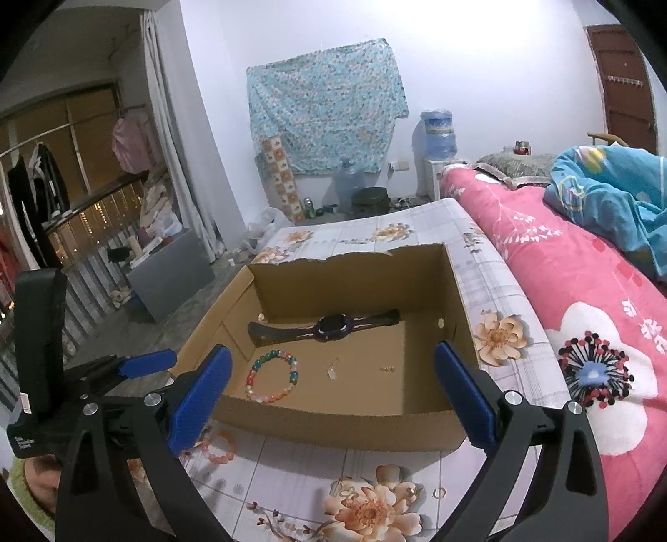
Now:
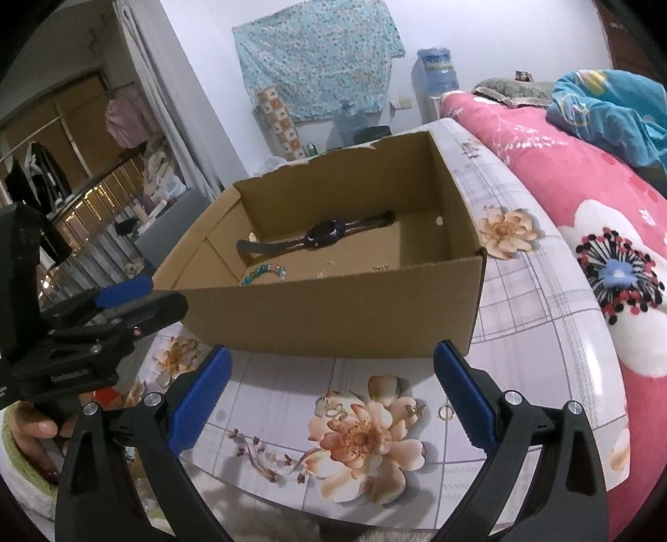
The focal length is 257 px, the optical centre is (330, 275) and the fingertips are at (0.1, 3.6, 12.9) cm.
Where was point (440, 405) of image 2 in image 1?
[434, 487]
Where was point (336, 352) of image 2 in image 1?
[347, 444]
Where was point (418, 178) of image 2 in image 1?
[426, 283]
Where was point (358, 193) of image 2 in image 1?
[369, 292]
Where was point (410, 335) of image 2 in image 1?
[410, 439]
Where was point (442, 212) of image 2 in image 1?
[444, 315]
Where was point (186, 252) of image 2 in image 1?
[204, 337]
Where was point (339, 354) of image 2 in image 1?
[350, 446]
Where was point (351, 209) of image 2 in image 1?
[360, 305]
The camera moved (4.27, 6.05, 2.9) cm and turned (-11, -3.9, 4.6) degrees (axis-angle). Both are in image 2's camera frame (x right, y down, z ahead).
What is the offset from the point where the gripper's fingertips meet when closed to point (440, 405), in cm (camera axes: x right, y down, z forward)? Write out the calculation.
Same point in image 1: (434, 487)
Lens distortion: too large to triangulate
Depth by eye ≈ 16.5 cm
Right of the camera ≈ 8.4 cm
Down from the camera ≈ 9.9 cm
Offset = (right, down, depth) - fingertips = (8.4, 9.9, 16.5) - (0.1, 3.6, 12.9) = (8.3, 6.3, 3.6) cm
Between the fingers? no
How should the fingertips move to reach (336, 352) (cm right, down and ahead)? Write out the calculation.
Same point in image 1: (347, 444)
Lens distortion: too large to triangulate
Depth by eye ≈ 21.7 cm
Right of the camera ≈ 0.5 cm
Down from the camera ≈ 6.7 cm
Offset = (right, down, depth) - fingertips = (0.5, 6.7, 21.7) - (0.1, 3.6, 12.9) = (0.4, 3.1, 8.8) cm
Between the fingers? no
